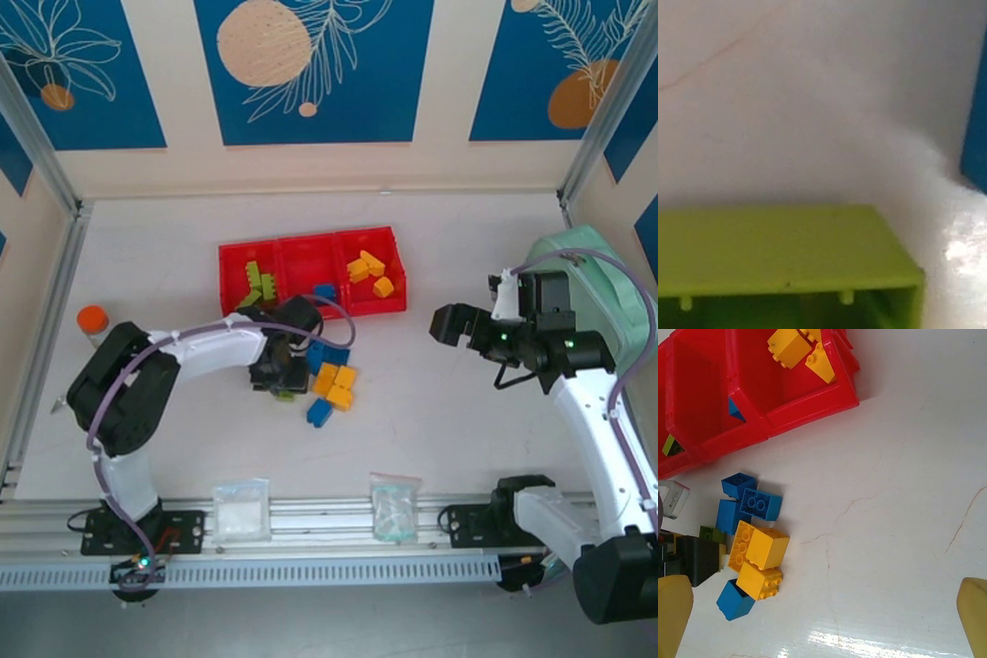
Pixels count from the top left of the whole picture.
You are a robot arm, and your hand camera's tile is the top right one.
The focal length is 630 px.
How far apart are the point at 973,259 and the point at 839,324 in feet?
0.07

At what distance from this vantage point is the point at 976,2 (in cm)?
8.0

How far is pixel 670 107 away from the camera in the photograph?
2.98 inches

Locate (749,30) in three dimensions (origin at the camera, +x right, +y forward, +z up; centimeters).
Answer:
(-0.9, 7.5, 1.6)

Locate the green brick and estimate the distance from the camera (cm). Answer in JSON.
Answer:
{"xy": [759, 243], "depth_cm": 7.2}

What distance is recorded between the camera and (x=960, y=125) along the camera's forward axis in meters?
0.09

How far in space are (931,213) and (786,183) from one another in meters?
0.02

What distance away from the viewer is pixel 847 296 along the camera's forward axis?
0.07 metres

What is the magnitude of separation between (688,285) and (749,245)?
1.0 centimetres

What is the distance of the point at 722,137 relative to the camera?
78 mm

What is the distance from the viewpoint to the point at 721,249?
0.229 ft

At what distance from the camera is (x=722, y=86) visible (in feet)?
0.25

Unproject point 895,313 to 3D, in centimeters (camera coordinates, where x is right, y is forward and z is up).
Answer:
(0.8, 7.1, -1.6)

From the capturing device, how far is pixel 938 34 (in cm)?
8.0
